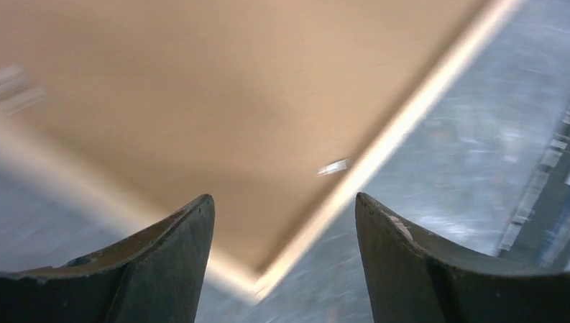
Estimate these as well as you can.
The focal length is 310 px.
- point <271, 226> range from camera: 25.4 centimetres.
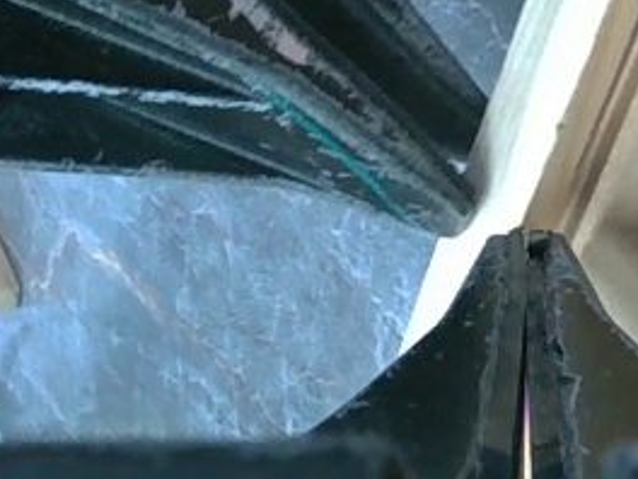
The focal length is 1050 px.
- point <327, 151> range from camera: 15.1 centimetres.
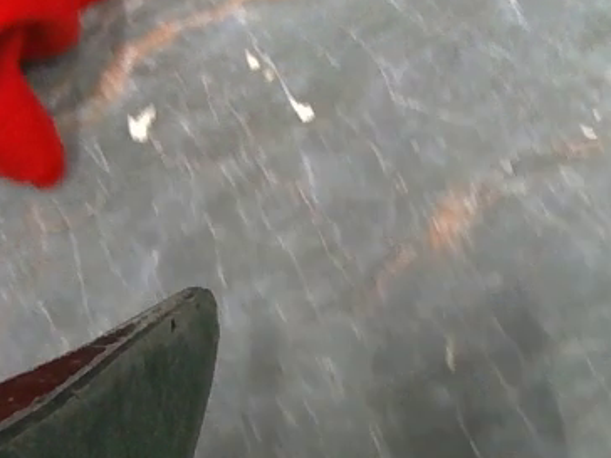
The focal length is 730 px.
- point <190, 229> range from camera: 20.9 centimetres.
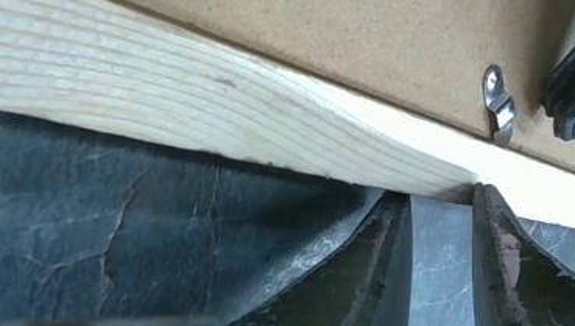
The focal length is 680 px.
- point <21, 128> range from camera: 10.0 centimetres.
